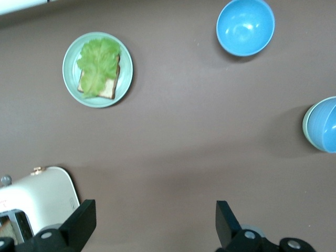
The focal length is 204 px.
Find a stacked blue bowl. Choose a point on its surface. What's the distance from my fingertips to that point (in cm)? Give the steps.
Where the fingertips would meet: at (157, 205), depth ≈ 16.4 cm
Stacked blue bowl: at (324, 125), depth ≈ 44.6 cm
Forward = object depth - fingertip depth = 44.6 - 16.4 = 28.2 cm
Right of the fingertips ≈ 35.4 cm
Down from the fingertips ≈ -6.9 cm
Distance = sqrt(forward^2 + right^2 + down^2) = sqrt(28.2^2 + 35.4^2 + (-6.9)^2) = 45.8 cm
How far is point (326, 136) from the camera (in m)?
0.452
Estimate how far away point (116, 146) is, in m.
0.594
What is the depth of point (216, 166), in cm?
56.7
